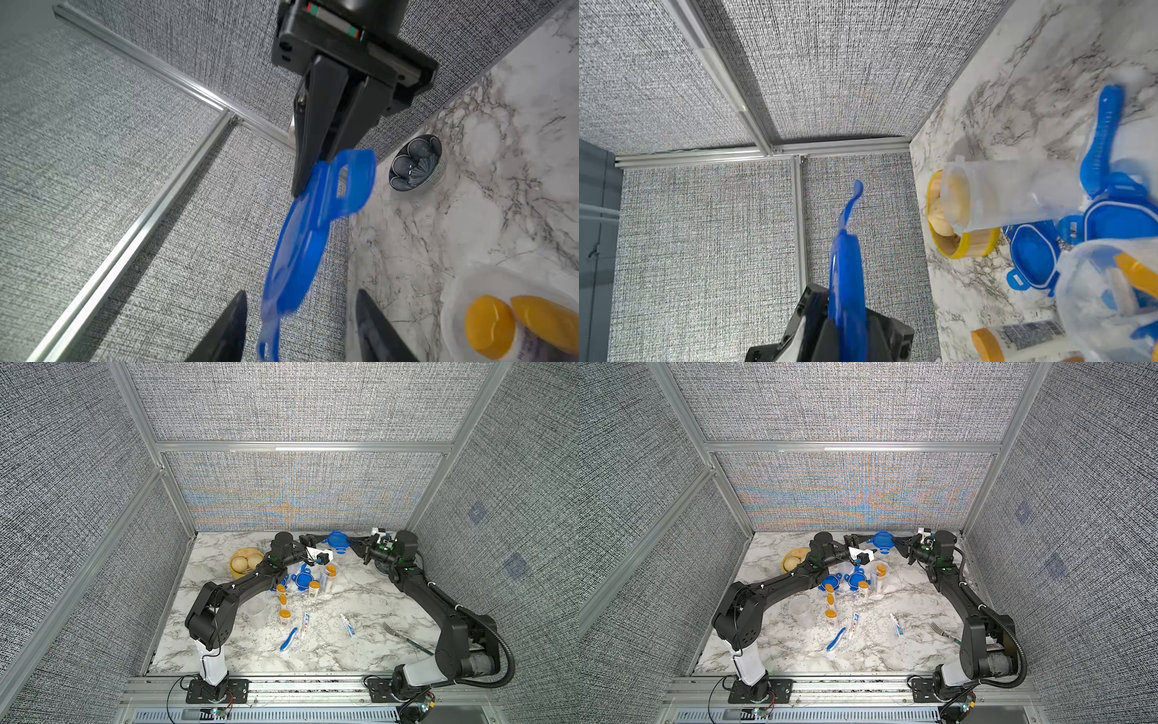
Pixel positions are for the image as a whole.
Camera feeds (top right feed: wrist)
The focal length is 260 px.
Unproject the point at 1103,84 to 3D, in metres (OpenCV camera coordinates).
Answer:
(0.245, -0.094, 0.295)

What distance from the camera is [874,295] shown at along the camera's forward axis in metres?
0.844

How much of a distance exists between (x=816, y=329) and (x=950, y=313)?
23.58 inches

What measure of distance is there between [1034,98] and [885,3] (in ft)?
0.845

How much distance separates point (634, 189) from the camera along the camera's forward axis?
784mm

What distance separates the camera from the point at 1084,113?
12.56 inches

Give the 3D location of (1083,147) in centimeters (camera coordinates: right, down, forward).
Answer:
(24.5, -3.6, 32.0)

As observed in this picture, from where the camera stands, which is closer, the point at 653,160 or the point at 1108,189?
the point at 1108,189

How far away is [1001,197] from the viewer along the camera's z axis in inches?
11.52

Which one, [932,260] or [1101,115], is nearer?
[1101,115]

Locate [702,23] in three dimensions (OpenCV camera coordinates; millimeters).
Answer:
(-230, -201, 352)

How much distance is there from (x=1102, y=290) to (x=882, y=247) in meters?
0.724

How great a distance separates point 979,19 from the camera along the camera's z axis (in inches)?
17.82

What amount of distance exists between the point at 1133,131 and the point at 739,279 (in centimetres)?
90.0

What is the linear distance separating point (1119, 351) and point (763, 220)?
837mm

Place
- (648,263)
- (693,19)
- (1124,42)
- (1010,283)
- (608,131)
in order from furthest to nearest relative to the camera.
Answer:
1. (648,263)
2. (608,131)
3. (1010,283)
4. (693,19)
5. (1124,42)

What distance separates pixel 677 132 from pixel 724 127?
12.4 centimetres

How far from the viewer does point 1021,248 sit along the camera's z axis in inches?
16.52

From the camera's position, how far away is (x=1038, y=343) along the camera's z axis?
327 millimetres

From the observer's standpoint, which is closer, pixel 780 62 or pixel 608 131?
pixel 780 62

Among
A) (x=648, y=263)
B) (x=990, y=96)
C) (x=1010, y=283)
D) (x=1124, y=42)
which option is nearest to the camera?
(x=1124, y=42)

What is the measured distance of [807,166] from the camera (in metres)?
0.907

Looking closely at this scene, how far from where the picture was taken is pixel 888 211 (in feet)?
2.993
